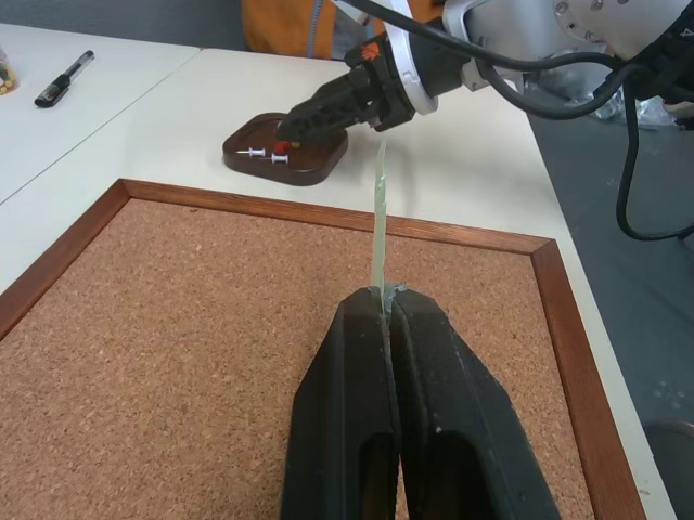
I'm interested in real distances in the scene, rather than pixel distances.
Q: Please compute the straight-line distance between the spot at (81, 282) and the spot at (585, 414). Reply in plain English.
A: It comes to 25.5cm.
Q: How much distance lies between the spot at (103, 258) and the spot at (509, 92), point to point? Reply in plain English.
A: 25.1cm or so.
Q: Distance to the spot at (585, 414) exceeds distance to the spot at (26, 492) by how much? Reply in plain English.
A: 3.5cm behind.
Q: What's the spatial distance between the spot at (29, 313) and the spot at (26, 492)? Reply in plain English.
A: 9.2cm
